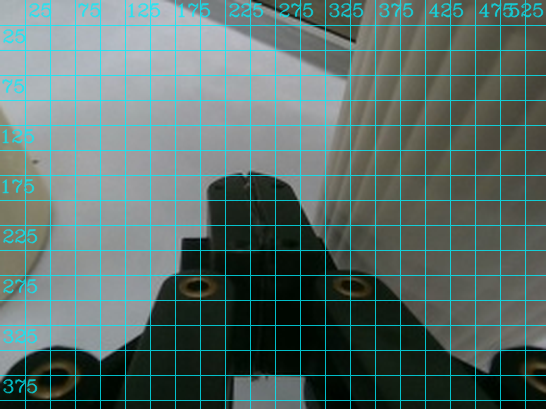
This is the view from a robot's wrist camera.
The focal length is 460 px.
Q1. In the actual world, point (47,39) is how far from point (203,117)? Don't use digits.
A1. Ninety-nine millimetres

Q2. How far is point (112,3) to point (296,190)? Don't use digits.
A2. One hundred fifty millimetres

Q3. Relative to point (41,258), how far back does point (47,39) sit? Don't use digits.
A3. Sixty-three millimetres

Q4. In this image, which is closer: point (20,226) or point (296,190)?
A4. Point (20,226)

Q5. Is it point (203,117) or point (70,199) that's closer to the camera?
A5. Point (70,199)

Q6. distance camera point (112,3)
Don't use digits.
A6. Two hundred twenty-eight millimetres

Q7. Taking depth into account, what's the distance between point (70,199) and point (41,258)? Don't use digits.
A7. Twenty-five millimetres

